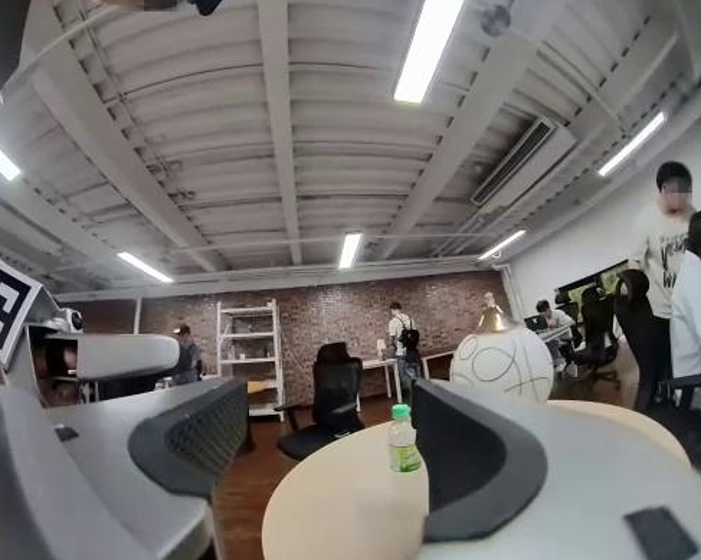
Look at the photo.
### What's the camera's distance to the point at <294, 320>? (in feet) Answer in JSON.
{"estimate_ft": 14.1}

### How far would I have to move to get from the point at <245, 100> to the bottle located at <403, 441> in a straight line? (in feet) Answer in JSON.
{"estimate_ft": 7.4}

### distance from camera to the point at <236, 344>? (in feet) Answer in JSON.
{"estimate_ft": 12.8}

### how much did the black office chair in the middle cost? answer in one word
unknown

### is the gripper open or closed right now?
the gripper is open, with a wide gap between its two fingers.

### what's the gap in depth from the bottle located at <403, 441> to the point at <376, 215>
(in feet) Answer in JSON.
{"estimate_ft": 10.3}

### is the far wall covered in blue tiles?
no, the far wall is brick.

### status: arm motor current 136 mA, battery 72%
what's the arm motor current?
136 mA

